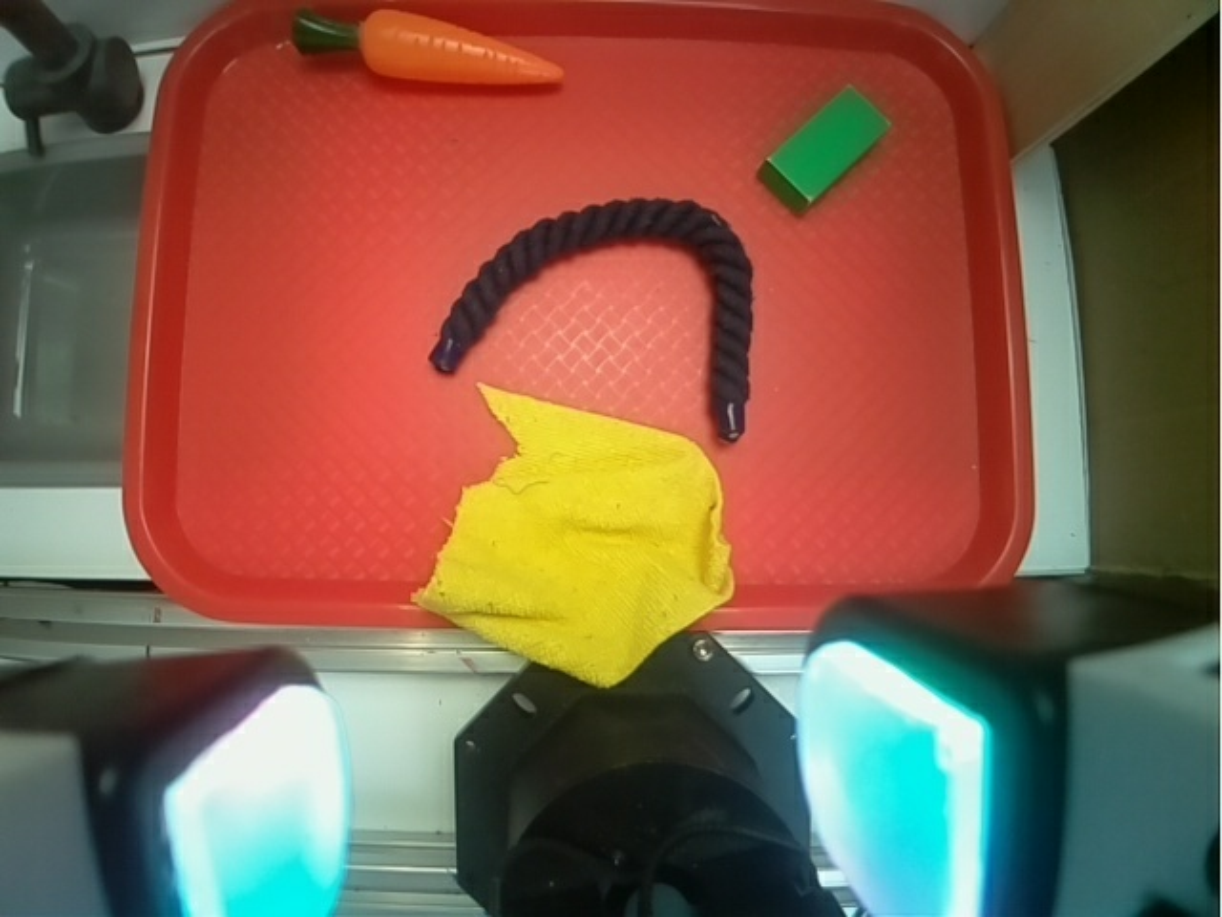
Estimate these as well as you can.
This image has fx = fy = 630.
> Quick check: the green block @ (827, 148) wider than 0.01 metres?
Yes.
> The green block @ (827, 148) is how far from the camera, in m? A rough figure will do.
0.29 metres.
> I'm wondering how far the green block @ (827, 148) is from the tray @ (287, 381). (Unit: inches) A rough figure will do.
11 inches.
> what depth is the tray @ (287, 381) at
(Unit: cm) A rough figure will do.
28 centimetres.
